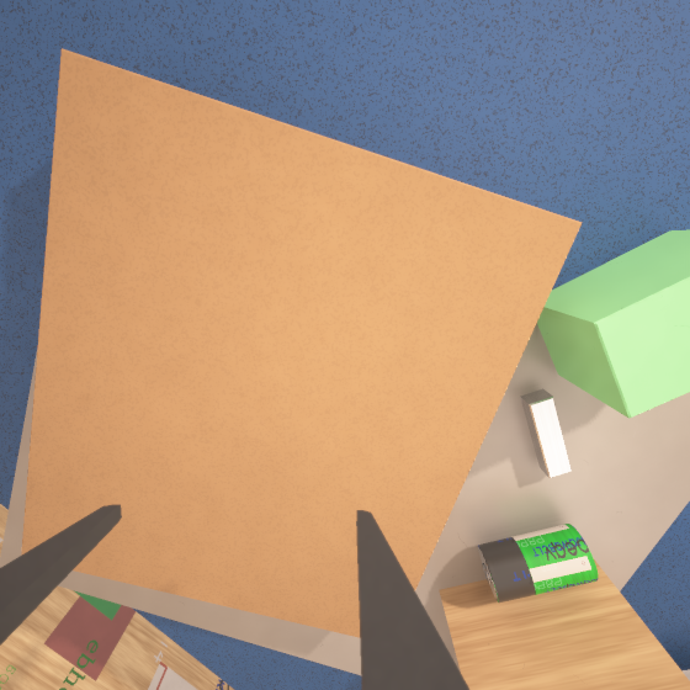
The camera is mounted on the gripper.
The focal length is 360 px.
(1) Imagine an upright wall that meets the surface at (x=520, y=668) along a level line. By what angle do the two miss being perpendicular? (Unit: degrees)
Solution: Roughly 90 deg
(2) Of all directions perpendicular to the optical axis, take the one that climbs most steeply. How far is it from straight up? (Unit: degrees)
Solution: Roughly 75 deg
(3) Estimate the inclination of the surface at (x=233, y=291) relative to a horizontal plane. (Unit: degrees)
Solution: Roughly 0 deg
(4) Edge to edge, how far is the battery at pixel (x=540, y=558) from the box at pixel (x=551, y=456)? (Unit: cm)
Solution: Roughly 4.0 cm
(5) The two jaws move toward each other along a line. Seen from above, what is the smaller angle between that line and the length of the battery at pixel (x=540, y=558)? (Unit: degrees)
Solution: Roughly 18 deg
